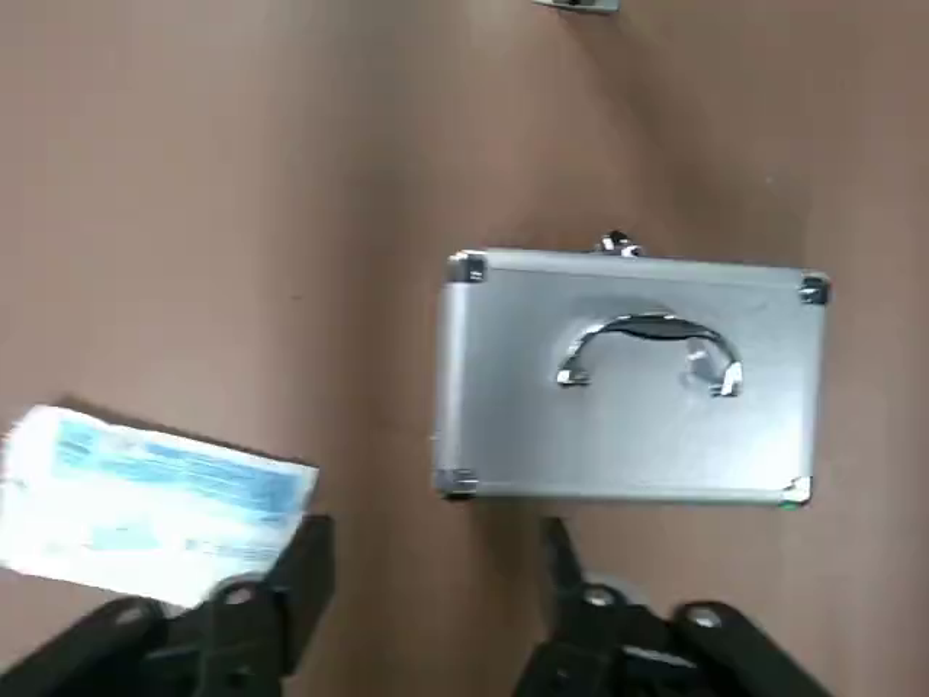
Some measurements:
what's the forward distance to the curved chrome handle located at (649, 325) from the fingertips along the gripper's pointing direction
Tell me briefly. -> Approximately 0.198 m.
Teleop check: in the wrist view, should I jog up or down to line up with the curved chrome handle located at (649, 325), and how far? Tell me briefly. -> The curved chrome handle located at (649, 325) is 0.045 m up.
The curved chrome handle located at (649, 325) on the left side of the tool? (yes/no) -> No
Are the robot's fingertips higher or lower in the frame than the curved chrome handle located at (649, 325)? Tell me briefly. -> In the frame, the robot's fingertips appear lower than the curved chrome handle located at (649, 325).
